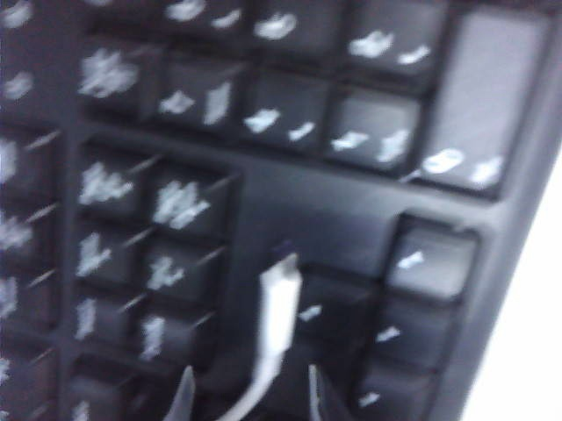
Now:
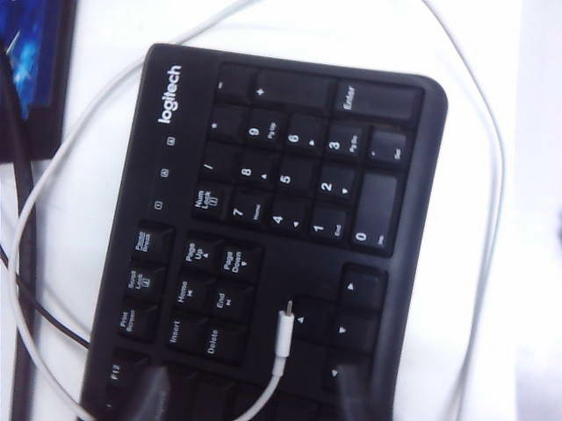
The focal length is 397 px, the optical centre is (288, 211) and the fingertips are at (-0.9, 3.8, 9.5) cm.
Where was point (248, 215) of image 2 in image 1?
[198, 112]
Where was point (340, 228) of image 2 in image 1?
[391, 144]
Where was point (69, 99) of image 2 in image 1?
out of view
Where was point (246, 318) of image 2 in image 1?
[212, 298]
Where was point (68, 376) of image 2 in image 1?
out of view
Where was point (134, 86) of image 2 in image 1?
out of view
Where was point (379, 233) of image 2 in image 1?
[479, 157]
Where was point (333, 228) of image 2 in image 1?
[376, 144]
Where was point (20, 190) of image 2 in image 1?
out of view
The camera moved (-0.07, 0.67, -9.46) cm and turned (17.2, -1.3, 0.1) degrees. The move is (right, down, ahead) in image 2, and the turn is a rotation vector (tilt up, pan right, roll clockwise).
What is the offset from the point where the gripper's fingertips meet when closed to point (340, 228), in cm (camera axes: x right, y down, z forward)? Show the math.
In image 1: (391, 144)
Lens distortion: small
Corrected for the turn = (391, 144) rotated by (-17.2, 1.3, -0.1) degrees = (400, 264)
Parallax in x = 400 - 340 = 60 px
Pixels from centre = 400 - 288 = 112 px
Depth = (focal length * move right - pixels from centre * move ahead) / parallax = (397 * (-0.07) - 112 * (-9.46)) / 60 = (-27.79 - (-1059.52)) / 60 = 1031.73 / 60 = 17.2 cm
Right of the camera = (x - centre x) * depth / focal length = (340 - 288) * 17.2 / 397 = 2.3 cm
Down from the camera = (y - centre y) * depth / focal length = (228 - 211) * 17.2 / 397 = 0.7 cm
Offset = (right, down, depth) - fingertips = (2.3, 0.7, 17.2) - (-0.9, 3.8, 9.5) = (3.2, -3.1, 7.7) cm
Between the fingers? no
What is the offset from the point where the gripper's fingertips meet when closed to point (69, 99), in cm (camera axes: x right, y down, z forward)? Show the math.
In image 1: out of view, so can't triangulate
Depth by eye ≈ 22.5 cm
Right of the camera = (x - centre x) * depth / focal length = (69 - 288) * 22.5 / 397 = -12.4 cm
Down from the camera = (y - centre y) * depth / focal length = (99 - 211) * 22.5 / 397 = -6.3 cm
Offset = (right, down, depth) - fingertips = (-12.4, -6.3, 22.5) - (-0.9, 3.8, 9.5) = (-11.5, -10.1, 13.0) cm
Between the fingers? no
